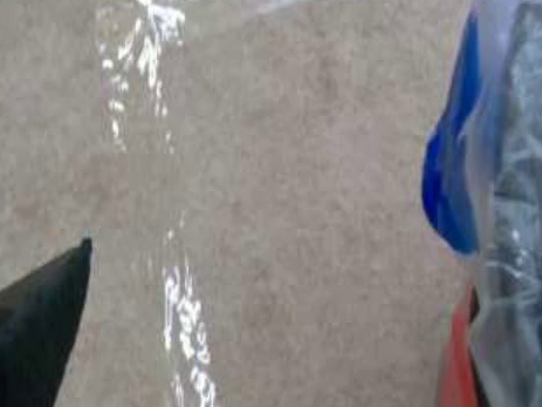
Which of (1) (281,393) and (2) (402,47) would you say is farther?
(2) (402,47)

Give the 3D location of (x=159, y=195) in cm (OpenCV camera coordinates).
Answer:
(-7.9, -0.4, 41.1)

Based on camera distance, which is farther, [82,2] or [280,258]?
[82,2]

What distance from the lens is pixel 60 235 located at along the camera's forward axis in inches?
16.12

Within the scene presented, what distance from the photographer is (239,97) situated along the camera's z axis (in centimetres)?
42.9

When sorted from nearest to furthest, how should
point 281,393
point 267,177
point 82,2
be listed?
point 281,393 < point 267,177 < point 82,2

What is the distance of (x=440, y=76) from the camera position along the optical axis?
418 mm

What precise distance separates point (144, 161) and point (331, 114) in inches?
5.43

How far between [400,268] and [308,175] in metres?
0.080

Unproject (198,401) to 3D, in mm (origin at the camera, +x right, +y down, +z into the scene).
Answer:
(-47, 96, 364)

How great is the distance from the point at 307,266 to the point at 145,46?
0.184 metres

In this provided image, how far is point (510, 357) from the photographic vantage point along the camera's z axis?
0.132 meters

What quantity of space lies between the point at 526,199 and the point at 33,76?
15.90 inches

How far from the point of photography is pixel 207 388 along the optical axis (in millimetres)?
366

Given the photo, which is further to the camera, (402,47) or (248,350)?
(402,47)

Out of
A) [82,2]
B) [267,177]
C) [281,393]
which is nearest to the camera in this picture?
[281,393]

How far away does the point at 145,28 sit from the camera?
456 mm

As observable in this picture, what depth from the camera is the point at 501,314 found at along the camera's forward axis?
0.437ft

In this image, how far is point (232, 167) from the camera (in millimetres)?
413

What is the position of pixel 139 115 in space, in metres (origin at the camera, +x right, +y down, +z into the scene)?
(-0.097, -0.048, 0.433)

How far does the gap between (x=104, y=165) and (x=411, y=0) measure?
245mm

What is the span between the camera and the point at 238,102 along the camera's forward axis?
0.428m

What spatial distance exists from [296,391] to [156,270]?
11.6 cm
